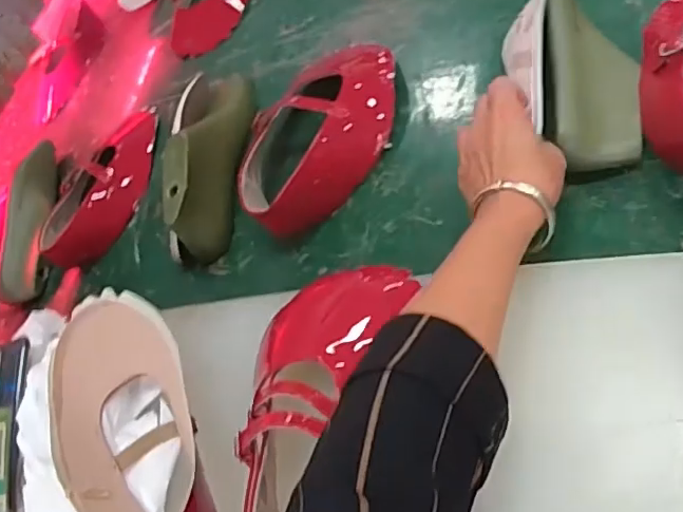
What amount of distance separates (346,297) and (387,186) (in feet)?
0.498

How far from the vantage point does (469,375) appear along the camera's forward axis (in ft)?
1.037

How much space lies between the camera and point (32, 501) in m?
0.529

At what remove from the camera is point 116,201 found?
0.776m

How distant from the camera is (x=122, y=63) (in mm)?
1036

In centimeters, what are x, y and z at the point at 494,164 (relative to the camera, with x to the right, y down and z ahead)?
(10.3, -6.4, 43.9)

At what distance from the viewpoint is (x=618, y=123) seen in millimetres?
490

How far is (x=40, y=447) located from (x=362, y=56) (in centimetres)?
49.0

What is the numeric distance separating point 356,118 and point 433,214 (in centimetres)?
11.8

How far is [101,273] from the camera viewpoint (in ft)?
2.572

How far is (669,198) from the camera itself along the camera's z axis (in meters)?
0.471

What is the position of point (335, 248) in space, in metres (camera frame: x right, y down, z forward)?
(-0.005, -0.007, 0.601)

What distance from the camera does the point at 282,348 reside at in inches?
19.14

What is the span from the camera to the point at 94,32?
3.656 feet

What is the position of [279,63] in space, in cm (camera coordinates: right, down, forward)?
(-8.8, -23.2, 77.4)

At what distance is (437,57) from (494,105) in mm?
229
